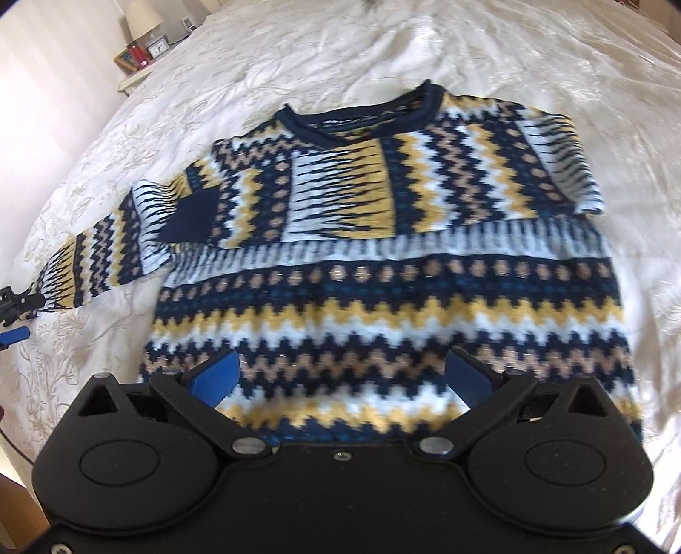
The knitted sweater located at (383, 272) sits 22 cm from the camera.
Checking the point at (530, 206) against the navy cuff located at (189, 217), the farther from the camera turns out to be the navy cuff located at (189, 217).
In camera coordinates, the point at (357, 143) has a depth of 29 cm.
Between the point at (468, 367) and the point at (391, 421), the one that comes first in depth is the point at (468, 367).
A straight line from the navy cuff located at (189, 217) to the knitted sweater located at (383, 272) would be 21 cm long.
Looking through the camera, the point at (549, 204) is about 20 cm away.
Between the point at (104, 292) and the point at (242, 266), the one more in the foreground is the point at (242, 266).
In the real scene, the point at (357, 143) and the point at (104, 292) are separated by 33 cm, point to point.
